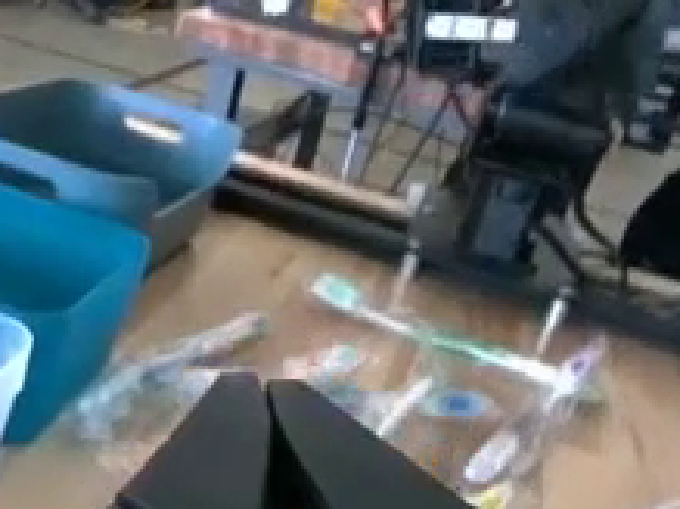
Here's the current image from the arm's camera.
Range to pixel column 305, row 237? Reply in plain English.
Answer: Pixel column 305, row 237 has a depth from the camera of 31.2 in.
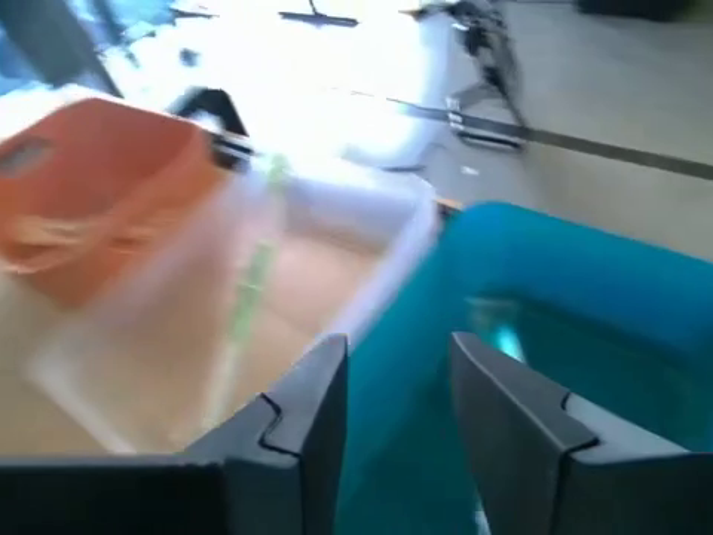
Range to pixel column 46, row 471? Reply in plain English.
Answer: Pixel column 46, row 471 has a depth from the camera of 1.3 in.
